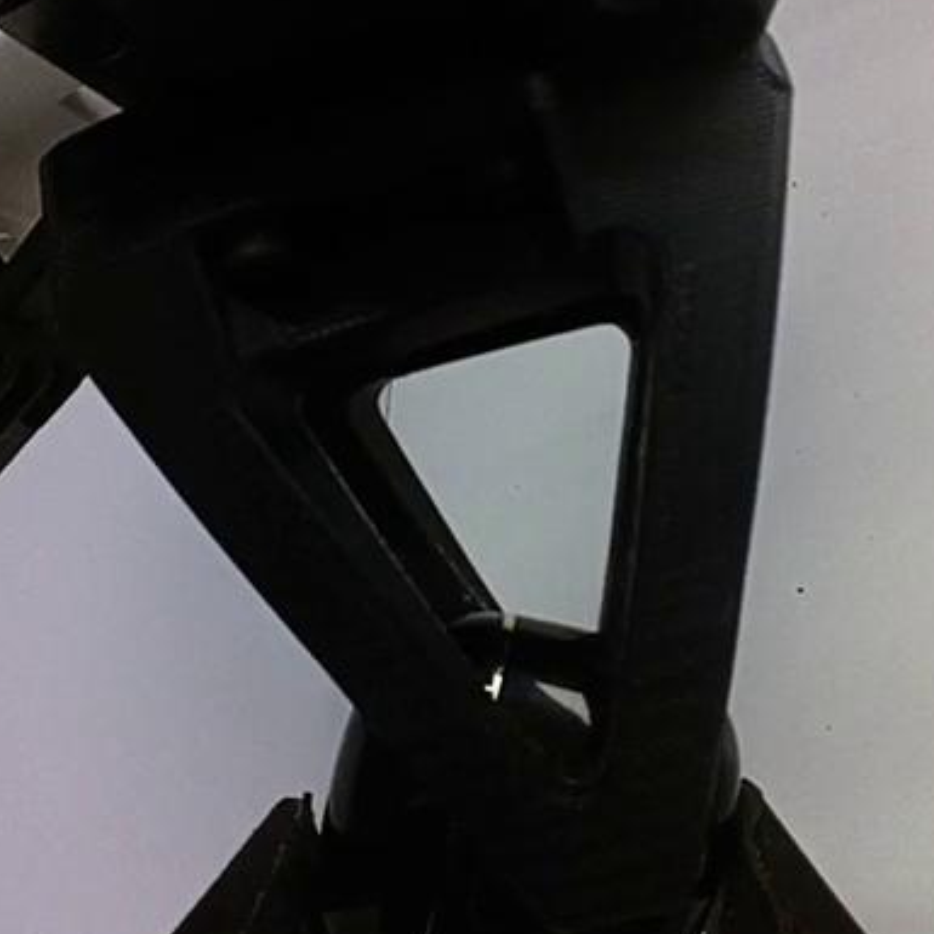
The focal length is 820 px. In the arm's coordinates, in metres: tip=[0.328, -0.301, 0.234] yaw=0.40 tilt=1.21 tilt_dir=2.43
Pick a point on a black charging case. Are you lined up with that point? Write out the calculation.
Black charging case: at (411, 864)
Going straight down, the gripper lands at: (519, 837)
Offset right in the image ~ 0.002 m
Offset up in the image ~ -0.004 m
Image right, in the arm's axes = (cos(yaw), sin(yaw)) = (cos(0.40), sin(0.40)) = (0.921, 0.389)
Image up, in the arm's axes = (-sin(yaw), cos(yaw)) = (-0.389, 0.921)
Move = offset right * image right + offset up * image up = 0.002 * (0.921, 0.389) + (-0.004) * (-0.389, 0.921) = (0.003, -0.003) m
Goal = tip + move = (0.328, -0.301) + (0.003, -0.003) = (0.331, -0.304) m
Distance to move = sqrt(0.003**2 + (-0.003)**2) = 0.004 m
Lined up (within 0.02 m)? 0.004 < 0.02, so yes
